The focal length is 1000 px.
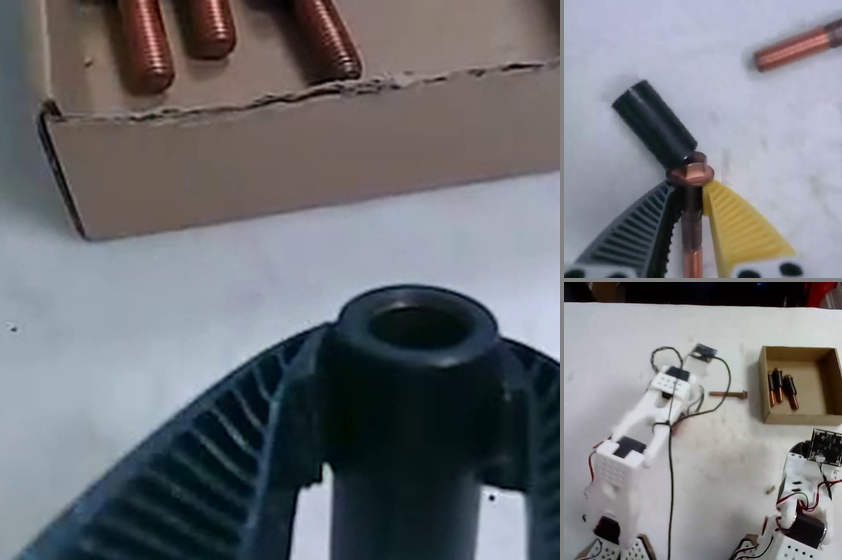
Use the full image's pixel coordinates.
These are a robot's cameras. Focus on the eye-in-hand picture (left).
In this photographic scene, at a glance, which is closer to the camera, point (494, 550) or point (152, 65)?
point (494, 550)

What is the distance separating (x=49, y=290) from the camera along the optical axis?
0.231 metres

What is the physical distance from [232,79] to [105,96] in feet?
0.100

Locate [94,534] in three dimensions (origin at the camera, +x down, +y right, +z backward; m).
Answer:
(0.023, -0.016, -0.098)

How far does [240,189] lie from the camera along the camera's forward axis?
0.734 feet

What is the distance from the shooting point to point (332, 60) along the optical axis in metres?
0.246

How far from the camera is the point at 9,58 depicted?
261 millimetres

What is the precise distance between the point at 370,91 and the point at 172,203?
0.173ft

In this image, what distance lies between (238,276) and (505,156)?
68 mm

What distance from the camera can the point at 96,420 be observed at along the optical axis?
217mm

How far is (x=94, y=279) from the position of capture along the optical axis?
23.2 centimetres

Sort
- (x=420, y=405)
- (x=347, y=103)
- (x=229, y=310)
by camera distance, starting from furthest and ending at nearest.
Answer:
(x=229, y=310) → (x=347, y=103) → (x=420, y=405)

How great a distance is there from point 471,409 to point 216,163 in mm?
107

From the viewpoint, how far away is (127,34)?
25.0 cm

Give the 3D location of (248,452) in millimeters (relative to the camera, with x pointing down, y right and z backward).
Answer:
(18, -3, -110)

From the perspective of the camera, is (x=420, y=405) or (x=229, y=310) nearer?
(x=420, y=405)

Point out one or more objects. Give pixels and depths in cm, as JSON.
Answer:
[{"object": "box", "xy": [387, 139], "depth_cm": 21.4}]

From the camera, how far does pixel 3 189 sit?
0.243 m
